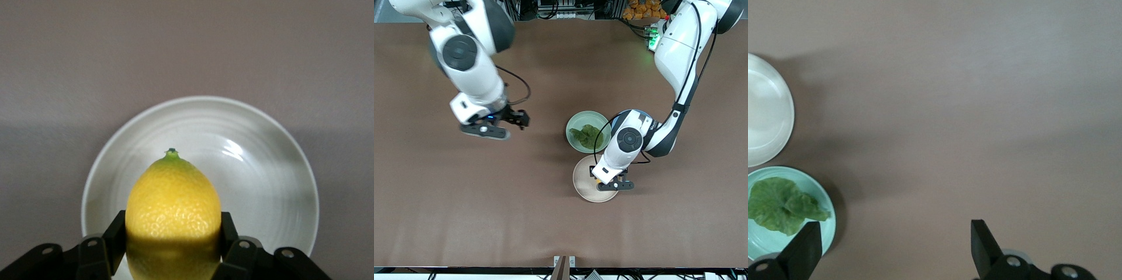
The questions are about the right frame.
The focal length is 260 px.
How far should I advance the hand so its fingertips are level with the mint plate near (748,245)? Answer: 0.270 m or so.
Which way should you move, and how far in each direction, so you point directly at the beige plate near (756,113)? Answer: Adjust 0.260 m to the left and 0.057 m up.
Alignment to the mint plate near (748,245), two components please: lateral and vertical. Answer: About 0.281 m to the left and 0.178 m down.
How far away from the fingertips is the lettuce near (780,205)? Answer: About 0.359 m.
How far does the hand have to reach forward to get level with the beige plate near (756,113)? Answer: 0.288 m from the fingertips.
